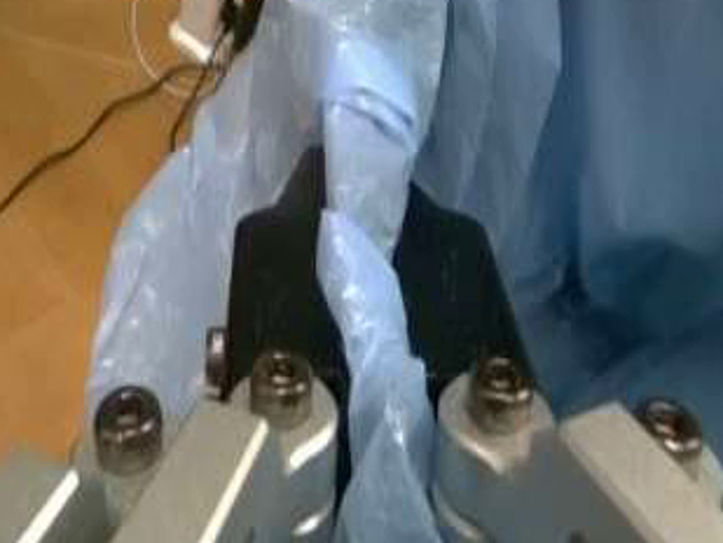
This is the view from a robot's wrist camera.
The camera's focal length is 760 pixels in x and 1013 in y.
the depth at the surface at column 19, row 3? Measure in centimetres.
125.6 cm
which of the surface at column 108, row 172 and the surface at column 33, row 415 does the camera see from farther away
the surface at column 108, row 172
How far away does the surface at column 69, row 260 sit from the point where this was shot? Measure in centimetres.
104.3 cm
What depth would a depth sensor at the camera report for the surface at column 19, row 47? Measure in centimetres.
120.8 cm
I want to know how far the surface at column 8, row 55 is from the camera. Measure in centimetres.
119.2 cm
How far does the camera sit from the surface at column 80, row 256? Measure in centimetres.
105.5 cm
